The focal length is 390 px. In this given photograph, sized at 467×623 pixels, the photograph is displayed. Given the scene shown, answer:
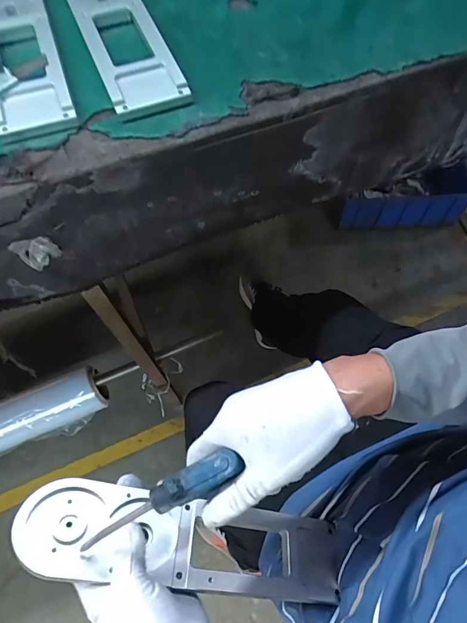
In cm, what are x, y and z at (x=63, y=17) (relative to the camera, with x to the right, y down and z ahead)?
(-18.1, -31.2, 49.5)

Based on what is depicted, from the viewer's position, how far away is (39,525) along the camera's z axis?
0.31m

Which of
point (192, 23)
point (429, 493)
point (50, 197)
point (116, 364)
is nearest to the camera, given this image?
point (429, 493)

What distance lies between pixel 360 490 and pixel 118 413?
74.4cm

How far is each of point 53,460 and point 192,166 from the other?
86.7 cm

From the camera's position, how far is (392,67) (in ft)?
1.53

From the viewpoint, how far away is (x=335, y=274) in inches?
45.64

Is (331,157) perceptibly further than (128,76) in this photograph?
Yes

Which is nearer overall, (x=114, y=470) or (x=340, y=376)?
(x=340, y=376)

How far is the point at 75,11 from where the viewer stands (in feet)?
1.61

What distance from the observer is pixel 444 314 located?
109.3cm

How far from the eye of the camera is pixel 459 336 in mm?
286

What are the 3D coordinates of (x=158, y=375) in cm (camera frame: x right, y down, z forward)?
(-15.9, 14.7, 84.4)

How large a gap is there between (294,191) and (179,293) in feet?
2.18

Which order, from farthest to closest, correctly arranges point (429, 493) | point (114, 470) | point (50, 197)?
point (114, 470)
point (50, 197)
point (429, 493)

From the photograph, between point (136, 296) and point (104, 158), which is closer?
point (104, 158)

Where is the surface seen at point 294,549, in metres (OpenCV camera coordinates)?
(0.063, 0.246, 0.362)

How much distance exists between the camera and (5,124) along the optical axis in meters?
0.42

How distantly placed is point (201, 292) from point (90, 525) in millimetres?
891

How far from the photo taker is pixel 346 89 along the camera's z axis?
1.474 feet

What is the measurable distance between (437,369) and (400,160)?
40.4 centimetres

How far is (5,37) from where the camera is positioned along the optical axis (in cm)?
48.7
